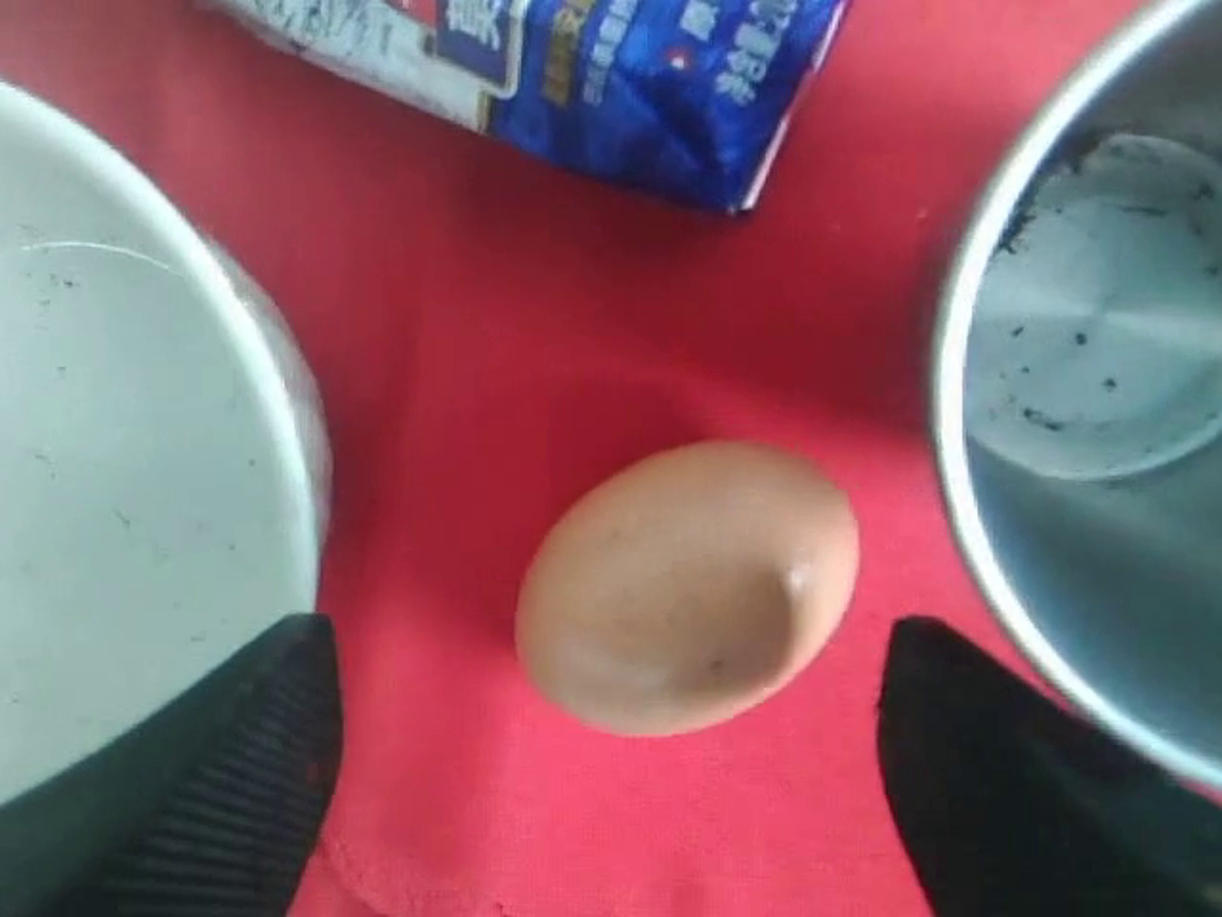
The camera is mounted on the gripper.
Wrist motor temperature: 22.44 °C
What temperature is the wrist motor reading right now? The wrist motor is reading 22.44 °C.
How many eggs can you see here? Just one
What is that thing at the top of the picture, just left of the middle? It is a shiny, mostly blue packet with Chinese writing on it.
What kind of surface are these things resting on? A red cloth
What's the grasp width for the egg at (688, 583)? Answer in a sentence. Width-wise, the egg at (688, 583) comes in at 0.058 m.
